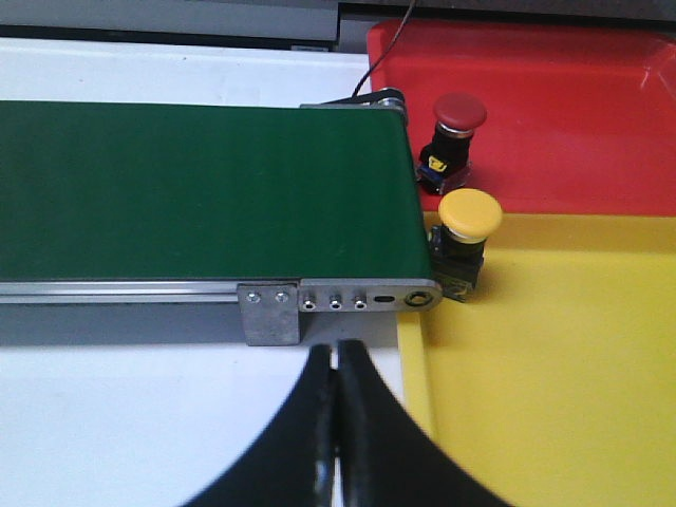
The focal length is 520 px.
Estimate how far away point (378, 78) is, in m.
0.473
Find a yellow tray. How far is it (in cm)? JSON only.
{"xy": [541, 380], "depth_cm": 32.8}
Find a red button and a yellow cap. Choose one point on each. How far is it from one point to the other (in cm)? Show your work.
Red button: at (461, 111), depth ≈ 37.0 cm
Yellow cap: at (470, 211), depth ≈ 31.1 cm
Difference in the image plane ≈ 7.5 cm
Depth difference = 37.0 - 31.1 = 5.9 cm
Straight-line distance = sqrt(difference in the image plane^2 + depth difference^2) = sqrt(7.5^2 + 5.9^2) = 9.5 cm
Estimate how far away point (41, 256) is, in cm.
28.4
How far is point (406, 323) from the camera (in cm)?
32.1
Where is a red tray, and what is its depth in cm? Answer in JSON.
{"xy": [576, 137], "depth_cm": 48.3}
